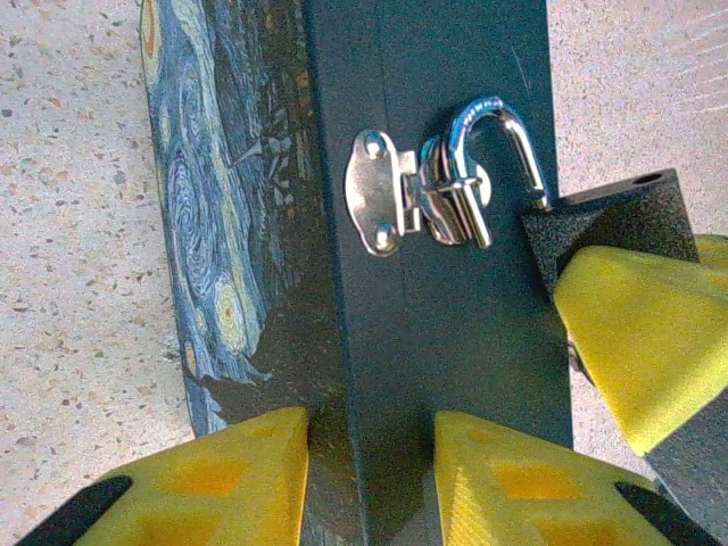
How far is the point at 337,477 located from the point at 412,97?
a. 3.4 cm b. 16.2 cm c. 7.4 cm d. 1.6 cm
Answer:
c
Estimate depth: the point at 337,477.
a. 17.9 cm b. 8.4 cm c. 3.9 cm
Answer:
b
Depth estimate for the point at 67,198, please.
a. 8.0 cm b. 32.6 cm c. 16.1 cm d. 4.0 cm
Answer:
c
